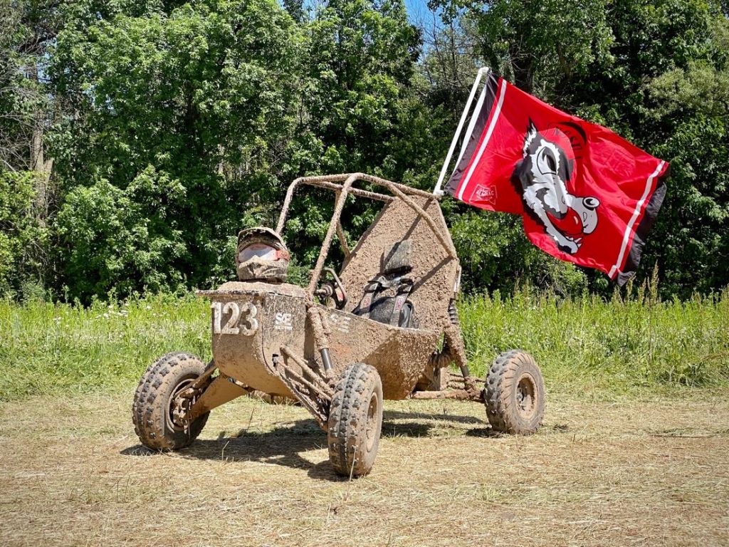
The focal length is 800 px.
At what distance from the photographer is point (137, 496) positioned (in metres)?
4.90

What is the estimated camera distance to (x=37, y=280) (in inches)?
944

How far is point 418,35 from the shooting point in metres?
25.0

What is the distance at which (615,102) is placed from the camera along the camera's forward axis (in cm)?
2183

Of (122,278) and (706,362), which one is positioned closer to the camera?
(706,362)

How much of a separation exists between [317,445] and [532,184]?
344 centimetres

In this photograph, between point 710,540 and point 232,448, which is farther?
point 232,448

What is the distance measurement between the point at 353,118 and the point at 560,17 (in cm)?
630

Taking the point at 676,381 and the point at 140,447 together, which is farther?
the point at 676,381

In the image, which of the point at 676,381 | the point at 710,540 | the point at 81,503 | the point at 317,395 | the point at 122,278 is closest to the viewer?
the point at 710,540

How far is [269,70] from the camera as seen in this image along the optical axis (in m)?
22.6

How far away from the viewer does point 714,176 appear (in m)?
21.3

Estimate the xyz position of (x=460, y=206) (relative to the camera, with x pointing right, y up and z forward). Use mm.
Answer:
(2717, 1874, 22609)

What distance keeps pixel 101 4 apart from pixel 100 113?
4.44 m

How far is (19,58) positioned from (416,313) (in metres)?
20.6

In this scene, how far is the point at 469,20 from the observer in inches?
879

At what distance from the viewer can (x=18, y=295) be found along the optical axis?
23469 millimetres

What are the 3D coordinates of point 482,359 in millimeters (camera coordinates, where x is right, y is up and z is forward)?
(1676, -1220, 11422)

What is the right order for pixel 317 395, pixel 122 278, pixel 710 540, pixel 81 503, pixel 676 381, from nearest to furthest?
pixel 710 540 < pixel 81 503 < pixel 317 395 < pixel 676 381 < pixel 122 278

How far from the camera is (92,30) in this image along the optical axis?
22.2 metres

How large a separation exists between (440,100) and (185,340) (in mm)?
15259

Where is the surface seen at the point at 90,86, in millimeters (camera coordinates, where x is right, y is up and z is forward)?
(-7751, 5292, 22734)

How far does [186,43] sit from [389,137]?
6.19 meters
